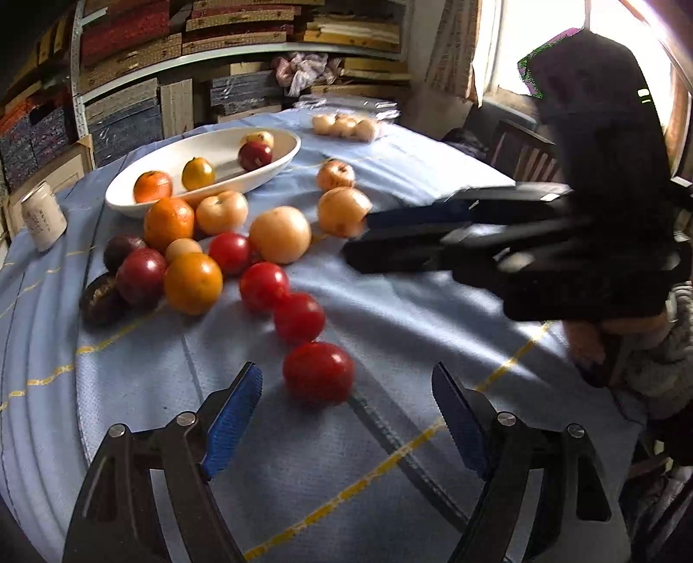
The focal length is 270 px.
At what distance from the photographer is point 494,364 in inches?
5.49

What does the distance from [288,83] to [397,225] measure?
1394 millimetres

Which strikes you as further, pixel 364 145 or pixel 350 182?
pixel 364 145

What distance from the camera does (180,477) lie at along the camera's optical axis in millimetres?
45

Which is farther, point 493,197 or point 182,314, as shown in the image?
point 182,314

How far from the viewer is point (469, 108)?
43.93 inches

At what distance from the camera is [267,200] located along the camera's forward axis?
0.24 m

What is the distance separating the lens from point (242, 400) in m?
0.09

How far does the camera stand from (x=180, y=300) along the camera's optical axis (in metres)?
0.13

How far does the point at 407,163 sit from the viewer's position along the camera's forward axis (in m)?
0.35

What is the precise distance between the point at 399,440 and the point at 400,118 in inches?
75.69

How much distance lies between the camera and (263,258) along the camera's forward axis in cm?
17.4

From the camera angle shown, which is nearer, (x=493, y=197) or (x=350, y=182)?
(x=493, y=197)

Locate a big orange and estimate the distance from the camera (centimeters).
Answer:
(168, 223), 15.9 centimeters

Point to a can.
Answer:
(43, 216)

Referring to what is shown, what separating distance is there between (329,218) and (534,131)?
140.3cm

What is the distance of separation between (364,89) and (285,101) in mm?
455

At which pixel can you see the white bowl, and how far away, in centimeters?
(277, 162), 23.0 centimeters

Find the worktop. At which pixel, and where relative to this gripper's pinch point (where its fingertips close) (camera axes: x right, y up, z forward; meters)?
(143, 415), offset (-0.108, -0.030, -0.031)

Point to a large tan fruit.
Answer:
(280, 234)

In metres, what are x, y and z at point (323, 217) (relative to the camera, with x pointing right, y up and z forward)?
(-0.018, 0.060, 0.200)

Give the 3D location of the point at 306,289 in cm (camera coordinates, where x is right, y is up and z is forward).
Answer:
(-2.6, 0.3, 16.9)
